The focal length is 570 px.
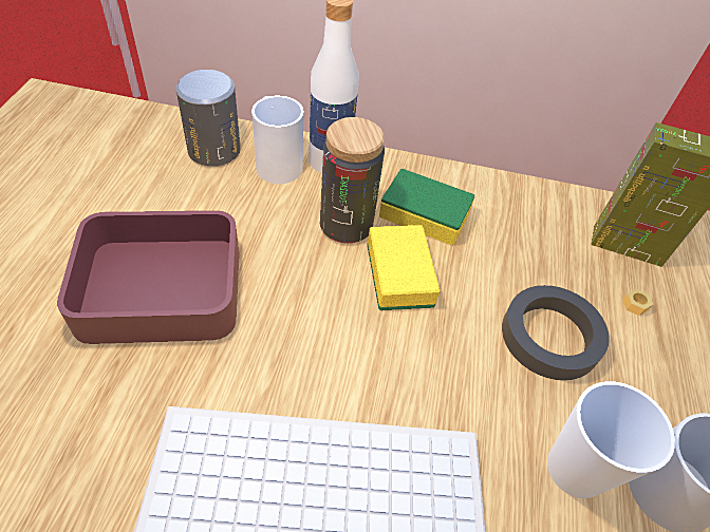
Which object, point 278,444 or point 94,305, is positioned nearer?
point 278,444

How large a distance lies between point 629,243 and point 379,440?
1.357 ft

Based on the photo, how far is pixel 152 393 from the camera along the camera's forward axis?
56.9 cm

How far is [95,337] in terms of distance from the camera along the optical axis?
0.588 m

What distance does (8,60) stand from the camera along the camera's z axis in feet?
7.131

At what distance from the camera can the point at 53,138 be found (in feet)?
2.609

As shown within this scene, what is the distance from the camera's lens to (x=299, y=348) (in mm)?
615

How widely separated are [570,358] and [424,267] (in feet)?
0.594

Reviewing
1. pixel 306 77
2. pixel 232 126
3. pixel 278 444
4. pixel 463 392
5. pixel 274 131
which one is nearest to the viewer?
pixel 278 444

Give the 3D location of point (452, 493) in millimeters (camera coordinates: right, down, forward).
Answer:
(88, 206, 519)

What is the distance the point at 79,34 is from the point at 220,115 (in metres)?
2.030

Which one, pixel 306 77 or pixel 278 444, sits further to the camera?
pixel 306 77

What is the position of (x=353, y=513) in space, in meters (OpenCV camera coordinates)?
(-0.002, 0.216, 0.498)

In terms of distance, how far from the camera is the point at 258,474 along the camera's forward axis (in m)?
0.511

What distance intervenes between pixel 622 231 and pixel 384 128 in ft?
2.041

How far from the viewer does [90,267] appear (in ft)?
2.138

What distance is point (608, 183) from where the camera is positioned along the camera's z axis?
1.206m

